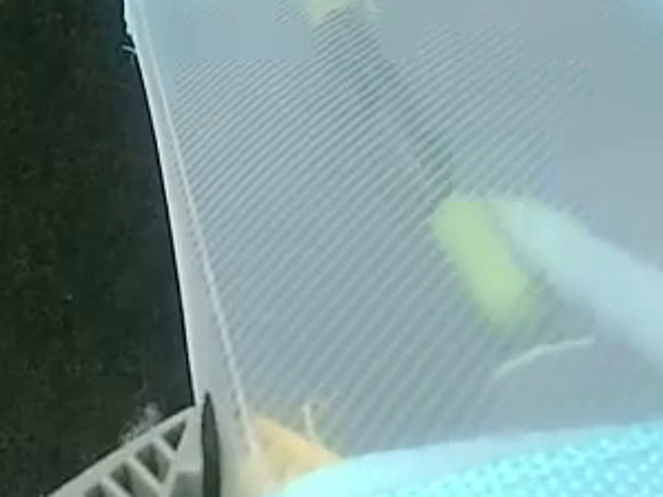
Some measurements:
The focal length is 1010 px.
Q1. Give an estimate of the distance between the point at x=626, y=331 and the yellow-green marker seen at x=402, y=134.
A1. 7.1 cm.

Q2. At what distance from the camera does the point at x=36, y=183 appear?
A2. 25.5 cm.

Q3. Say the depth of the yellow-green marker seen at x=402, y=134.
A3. 23.6 cm.

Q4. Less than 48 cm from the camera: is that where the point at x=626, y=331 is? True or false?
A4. True.

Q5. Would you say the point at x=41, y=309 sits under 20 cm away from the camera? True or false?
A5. False.

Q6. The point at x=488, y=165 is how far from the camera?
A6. 23.2 cm.

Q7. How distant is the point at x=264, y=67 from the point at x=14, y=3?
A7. 7.4 cm.

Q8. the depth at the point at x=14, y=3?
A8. 26.8 cm.

